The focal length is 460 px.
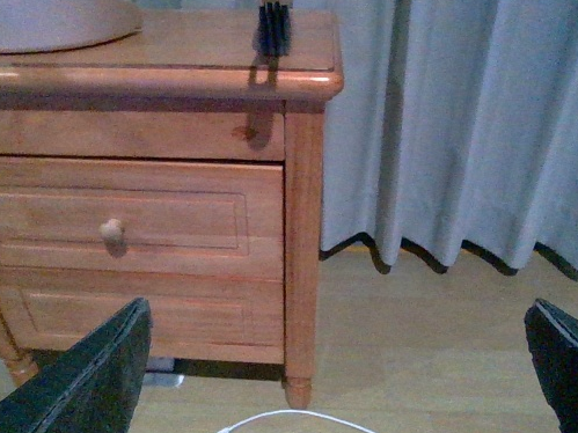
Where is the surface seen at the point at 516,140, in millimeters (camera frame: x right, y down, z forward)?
(423, -141, 845)

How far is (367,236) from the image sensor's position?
42.02 inches

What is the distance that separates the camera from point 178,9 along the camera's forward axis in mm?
678

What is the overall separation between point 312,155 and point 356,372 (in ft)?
1.49

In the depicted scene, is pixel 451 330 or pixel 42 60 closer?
pixel 42 60

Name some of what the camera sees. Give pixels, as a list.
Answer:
- white cable (322, 416)

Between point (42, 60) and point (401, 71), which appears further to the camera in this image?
point (401, 71)

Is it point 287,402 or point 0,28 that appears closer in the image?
point 0,28

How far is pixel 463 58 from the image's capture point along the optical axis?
76.3 cm

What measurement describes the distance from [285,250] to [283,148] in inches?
4.62

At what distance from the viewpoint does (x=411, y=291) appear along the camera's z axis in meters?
0.92

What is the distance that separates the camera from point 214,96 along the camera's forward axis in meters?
0.41

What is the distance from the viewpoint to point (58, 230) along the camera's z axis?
1.689 ft

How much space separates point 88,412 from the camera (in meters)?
0.08

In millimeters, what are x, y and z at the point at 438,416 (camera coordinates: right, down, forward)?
(226, 302, 691)

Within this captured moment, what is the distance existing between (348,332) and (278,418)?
0.21m

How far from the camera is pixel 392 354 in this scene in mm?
790

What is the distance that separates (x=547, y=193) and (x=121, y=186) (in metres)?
0.81
